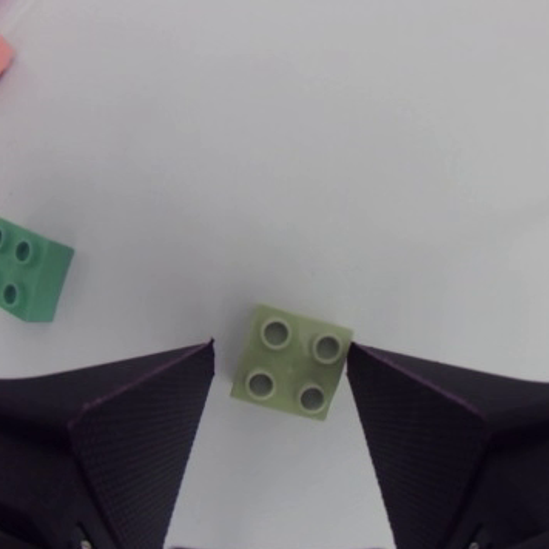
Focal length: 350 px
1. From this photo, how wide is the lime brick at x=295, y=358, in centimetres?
~3.0 centimetres
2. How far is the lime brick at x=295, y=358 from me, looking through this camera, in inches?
~4.0 inches
